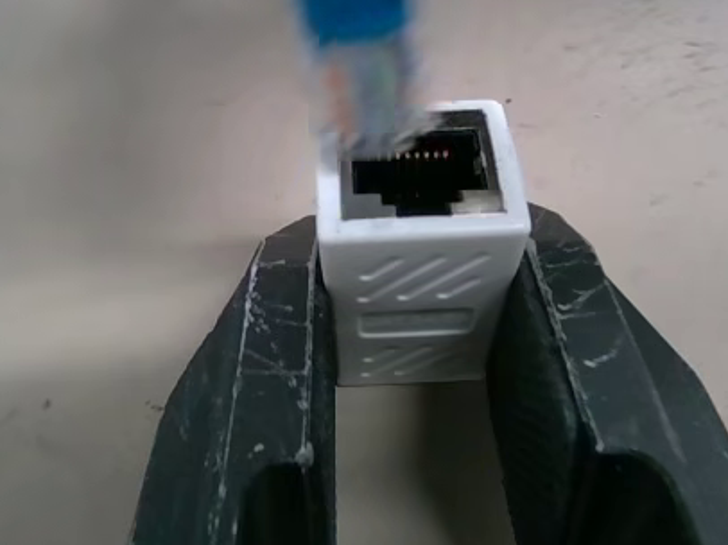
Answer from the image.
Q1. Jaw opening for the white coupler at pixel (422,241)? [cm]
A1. ~2.1 centimetres

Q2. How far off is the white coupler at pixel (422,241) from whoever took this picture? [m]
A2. ~0.070 metres

